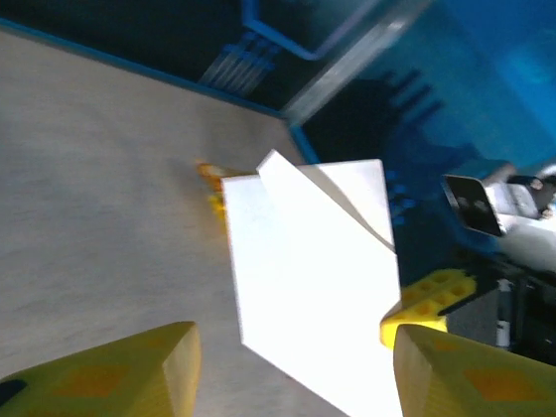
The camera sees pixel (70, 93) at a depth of 503 mm.
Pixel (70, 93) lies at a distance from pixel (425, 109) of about 653 mm.
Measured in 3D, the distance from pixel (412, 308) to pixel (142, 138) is 450 mm.
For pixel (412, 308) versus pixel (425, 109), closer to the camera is pixel (412, 308).
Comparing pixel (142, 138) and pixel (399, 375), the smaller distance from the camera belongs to pixel (399, 375).
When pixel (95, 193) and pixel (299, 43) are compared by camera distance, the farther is pixel (299, 43).
